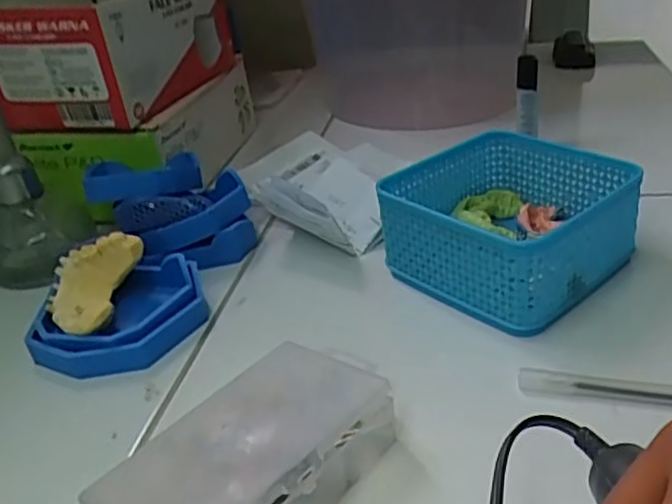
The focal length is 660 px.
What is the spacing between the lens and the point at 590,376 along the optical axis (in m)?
0.325

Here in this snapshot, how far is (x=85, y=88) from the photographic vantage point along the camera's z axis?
1.635 feet

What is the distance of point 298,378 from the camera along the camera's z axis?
317 millimetres

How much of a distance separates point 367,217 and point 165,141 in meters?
0.166

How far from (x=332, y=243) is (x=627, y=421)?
0.242m

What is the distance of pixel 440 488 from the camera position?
0.299 meters

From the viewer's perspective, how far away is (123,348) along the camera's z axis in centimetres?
39.2

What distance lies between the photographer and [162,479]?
29.4 cm

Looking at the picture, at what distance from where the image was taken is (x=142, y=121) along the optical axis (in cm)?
52.0

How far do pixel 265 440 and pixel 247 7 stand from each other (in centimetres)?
76.5

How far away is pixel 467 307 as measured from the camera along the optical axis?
393mm

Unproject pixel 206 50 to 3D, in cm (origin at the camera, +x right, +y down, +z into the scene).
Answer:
(-11.0, -17.5, 60.3)

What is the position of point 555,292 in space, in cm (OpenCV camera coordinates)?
(12.6, 2.3, 36.7)

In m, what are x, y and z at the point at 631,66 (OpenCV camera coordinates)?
(0.416, -0.263, 0.886)

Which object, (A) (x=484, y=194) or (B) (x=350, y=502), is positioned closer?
(B) (x=350, y=502)

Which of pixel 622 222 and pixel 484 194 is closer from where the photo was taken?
pixel 622 222

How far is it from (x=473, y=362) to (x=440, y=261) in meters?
0.067

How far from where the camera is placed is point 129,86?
507 millimetres

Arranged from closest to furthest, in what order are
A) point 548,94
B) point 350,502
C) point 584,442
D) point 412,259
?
point 584,442
point 350,502
point 412,259
point 548,94

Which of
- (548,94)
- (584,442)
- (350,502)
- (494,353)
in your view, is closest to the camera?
(584,442)

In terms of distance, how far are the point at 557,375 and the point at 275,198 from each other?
233 millimetres

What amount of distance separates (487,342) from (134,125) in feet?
1.007

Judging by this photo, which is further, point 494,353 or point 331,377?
point 494,353
